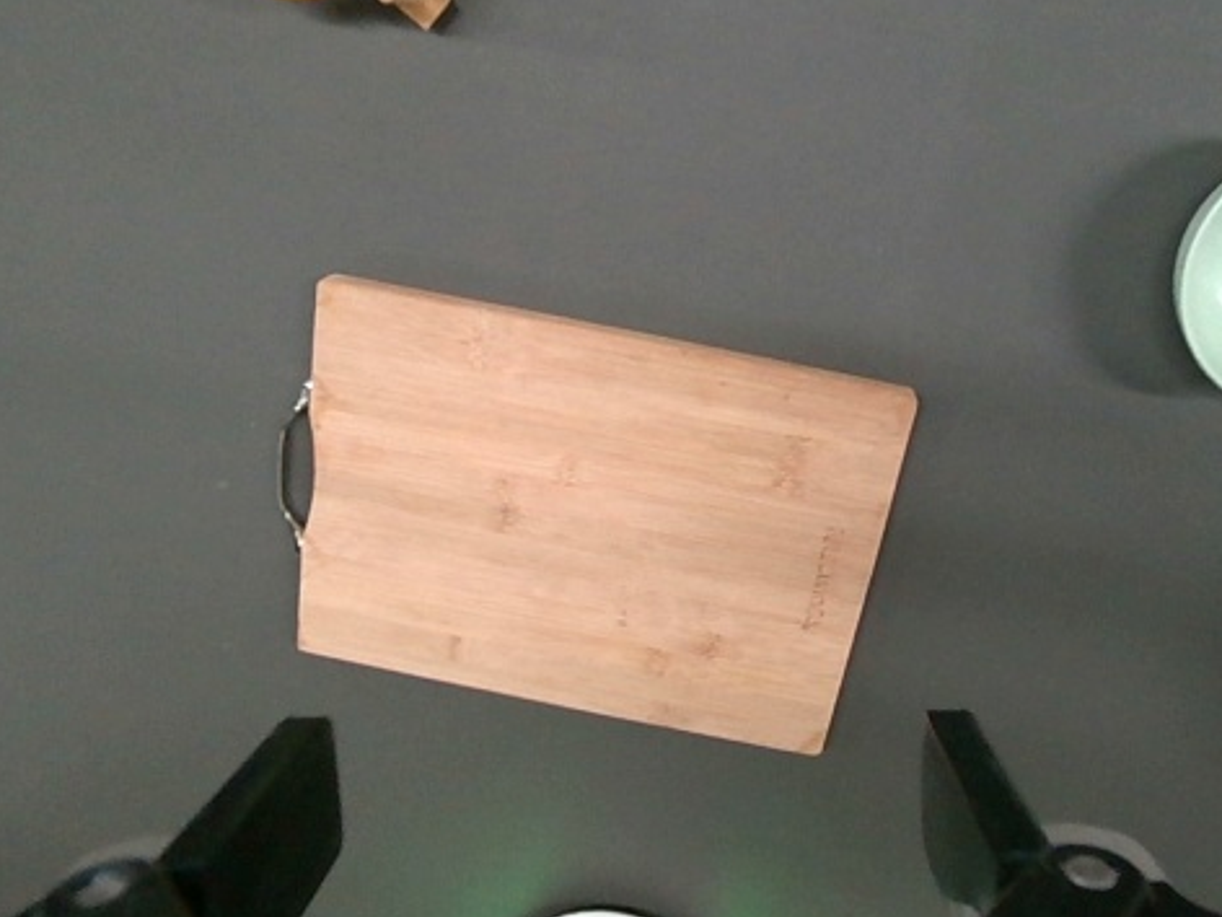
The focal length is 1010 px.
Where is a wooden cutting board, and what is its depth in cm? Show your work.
Position in the image: (576, 516)
Opposite edges: (316, 462), (872, 573)
Span in the image = √((872 - 316)² + (573 - 462)²) = 567 px
Physical span ≈ 32.8 cm
Distance = focal length × physical span / span in the image = 1010 × 32.8 / 567 = 58.4 cm
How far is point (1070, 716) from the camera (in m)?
0.606
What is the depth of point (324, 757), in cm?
14.7
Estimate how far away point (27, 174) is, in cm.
54.9
